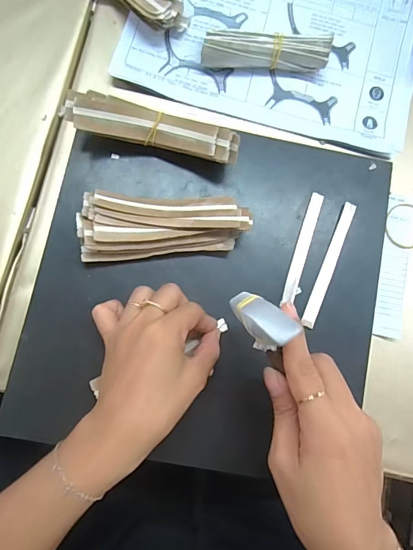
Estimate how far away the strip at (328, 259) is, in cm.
34.9
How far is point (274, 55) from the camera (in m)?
0.37
